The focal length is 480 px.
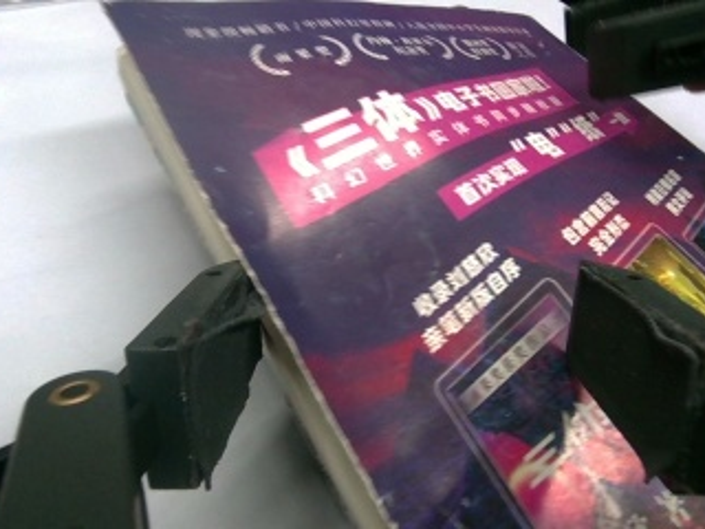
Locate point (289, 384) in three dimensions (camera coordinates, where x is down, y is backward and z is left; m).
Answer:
(0.022, -0.087, 0.011)

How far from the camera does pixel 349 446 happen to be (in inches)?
3.04

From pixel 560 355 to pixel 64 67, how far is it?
0.20 meters

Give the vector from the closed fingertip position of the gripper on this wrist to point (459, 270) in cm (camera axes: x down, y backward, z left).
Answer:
(-0.6, -0.1, -1.2)

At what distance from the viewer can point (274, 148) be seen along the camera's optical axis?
10.3 centimetres

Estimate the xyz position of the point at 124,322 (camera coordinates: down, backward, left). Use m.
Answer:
(0.015, -0.128, 0.060)

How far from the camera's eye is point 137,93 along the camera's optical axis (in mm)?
112

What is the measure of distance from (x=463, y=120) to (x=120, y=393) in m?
0.12

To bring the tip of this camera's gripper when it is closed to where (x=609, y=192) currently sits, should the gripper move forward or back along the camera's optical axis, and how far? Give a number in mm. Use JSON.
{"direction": "forward", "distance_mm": 37}

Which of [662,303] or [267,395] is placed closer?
[662,303]

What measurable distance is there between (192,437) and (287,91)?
0.284ft

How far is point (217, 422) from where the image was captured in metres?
0.07

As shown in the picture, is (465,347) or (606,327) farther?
(465,347)

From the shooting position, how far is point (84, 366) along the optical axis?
0.389ft

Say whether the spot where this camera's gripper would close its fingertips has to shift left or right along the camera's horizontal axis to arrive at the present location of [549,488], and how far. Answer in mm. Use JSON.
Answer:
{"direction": "right", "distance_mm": 24}

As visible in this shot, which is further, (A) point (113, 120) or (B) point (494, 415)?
(A) point (113, 120)

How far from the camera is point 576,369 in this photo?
0.09m

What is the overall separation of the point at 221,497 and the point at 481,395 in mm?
63

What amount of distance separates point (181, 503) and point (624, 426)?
0.09 m

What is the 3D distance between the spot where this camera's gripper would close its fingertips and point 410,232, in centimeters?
1.6

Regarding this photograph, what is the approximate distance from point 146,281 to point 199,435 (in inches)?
3.16

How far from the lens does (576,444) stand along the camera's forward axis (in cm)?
8.4

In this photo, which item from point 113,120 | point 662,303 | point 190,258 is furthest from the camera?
point 113,120

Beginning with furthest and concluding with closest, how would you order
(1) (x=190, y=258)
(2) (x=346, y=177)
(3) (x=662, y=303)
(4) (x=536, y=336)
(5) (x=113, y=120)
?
(5) (x=113, y=120) > (1) (x=190, y=258) > (2) (x=346, y=177) > (4) (x=536, y=336) > (3) (x=662, y=303)

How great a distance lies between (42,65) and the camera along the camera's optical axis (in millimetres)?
182

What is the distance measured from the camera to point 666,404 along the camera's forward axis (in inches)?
2.66

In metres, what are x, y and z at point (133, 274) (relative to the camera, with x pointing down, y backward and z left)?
(0.003, -0.137, 0.062)
